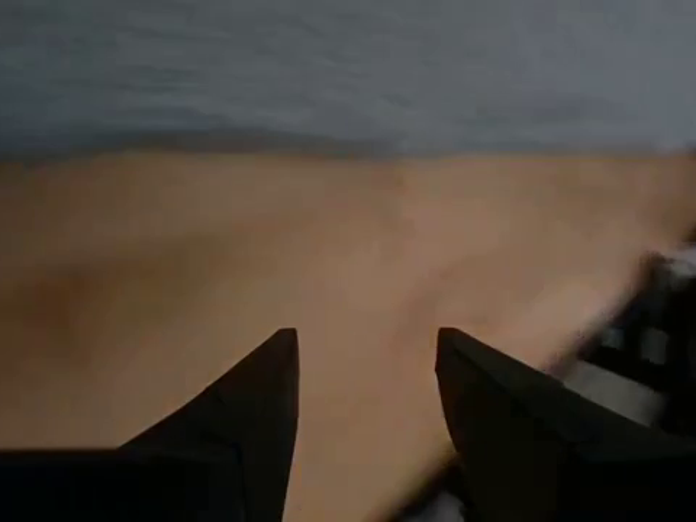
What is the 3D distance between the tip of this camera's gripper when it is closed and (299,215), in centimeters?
4.3

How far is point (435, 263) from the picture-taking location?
184 mm

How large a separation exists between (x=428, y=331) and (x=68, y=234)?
13.9cm

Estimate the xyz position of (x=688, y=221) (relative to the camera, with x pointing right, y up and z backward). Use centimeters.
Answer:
(30.6, 3.6, -43.2)

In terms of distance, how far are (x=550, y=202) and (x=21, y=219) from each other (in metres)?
0.226

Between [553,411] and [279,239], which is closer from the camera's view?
[553,411]

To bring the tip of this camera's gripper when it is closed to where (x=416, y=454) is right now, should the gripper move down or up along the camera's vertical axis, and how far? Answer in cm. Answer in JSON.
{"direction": "down", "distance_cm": 6.8}

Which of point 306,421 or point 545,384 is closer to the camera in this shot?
point 545,384

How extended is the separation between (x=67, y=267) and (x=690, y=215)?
19.83 inches

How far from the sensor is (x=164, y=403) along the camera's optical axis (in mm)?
117

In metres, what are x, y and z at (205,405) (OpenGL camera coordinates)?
(-0.021, -0.021, -0.067)

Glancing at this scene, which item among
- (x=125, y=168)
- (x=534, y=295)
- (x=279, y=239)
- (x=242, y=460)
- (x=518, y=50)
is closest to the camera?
(x=242, y=460)

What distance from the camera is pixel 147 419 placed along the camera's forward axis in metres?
0.114

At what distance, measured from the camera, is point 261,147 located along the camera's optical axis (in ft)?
0.380

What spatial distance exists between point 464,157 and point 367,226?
0.054 meters

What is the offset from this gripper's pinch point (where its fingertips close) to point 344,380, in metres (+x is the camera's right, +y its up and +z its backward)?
(-0.007, -0.022, -0.054)

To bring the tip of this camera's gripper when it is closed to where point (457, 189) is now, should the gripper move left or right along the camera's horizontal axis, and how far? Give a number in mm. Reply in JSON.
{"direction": "right", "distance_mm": 36}

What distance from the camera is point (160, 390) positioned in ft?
0.374

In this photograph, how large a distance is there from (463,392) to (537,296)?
190mm

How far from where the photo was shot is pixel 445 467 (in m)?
0.225

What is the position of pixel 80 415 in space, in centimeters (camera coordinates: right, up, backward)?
(-6.0, -3.5, -10.1)

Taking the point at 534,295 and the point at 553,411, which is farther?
the point at 534,295

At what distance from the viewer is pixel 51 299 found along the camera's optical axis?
9.3 cm

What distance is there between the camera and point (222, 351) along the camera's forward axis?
12.4 centimetres

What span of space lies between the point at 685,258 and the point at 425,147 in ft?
1.257

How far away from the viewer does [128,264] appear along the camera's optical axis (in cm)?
10.0

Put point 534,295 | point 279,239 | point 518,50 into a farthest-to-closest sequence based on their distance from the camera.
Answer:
point 534,295, point 518,50, point 279,239
